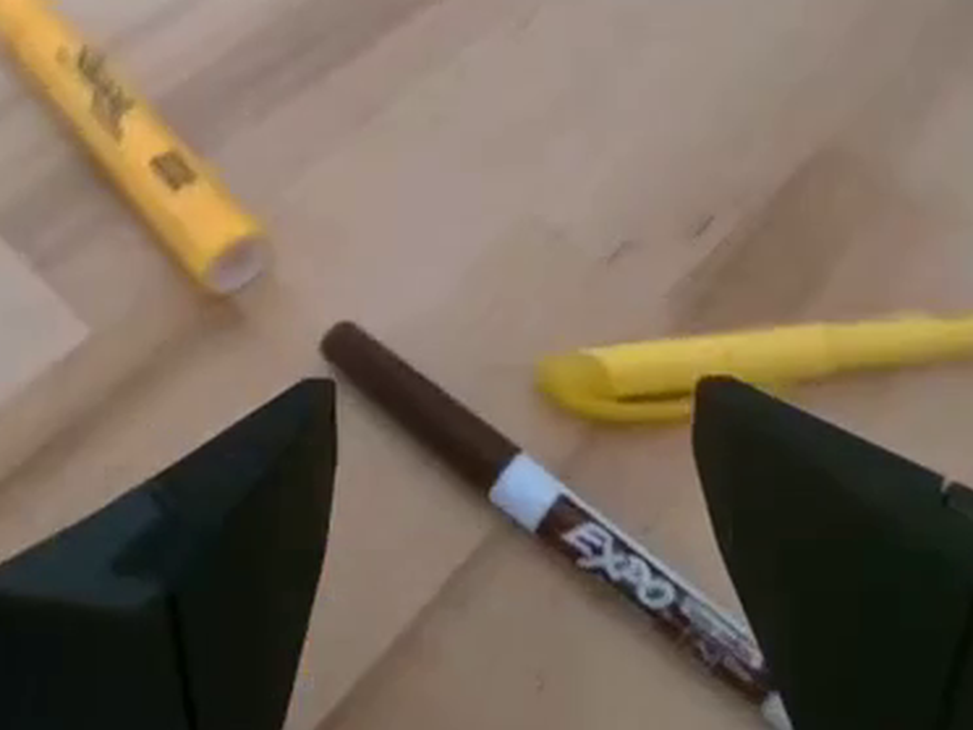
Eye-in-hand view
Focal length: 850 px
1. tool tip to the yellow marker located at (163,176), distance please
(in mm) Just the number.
115
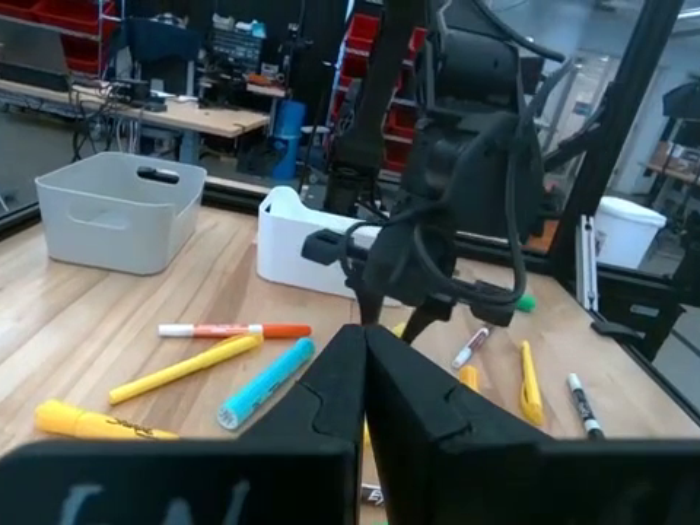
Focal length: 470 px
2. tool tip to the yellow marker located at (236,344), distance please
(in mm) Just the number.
308
